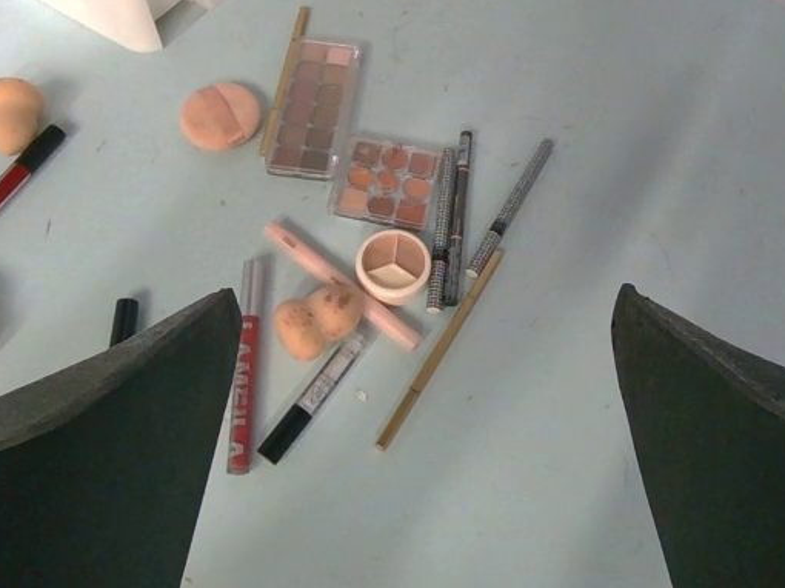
1. Suppose the picture is spun 180°: on which side of the round compact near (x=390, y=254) does the makeup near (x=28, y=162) land, right or left?
right
2. If someone pokes the left side of the round compact from the camera's perspective, does it slide closer or farther with respect to the makeup?
farther
3. In image coordinates where y increases downward, which object has the bigger y value: the round compact or the makeup?
the round compact
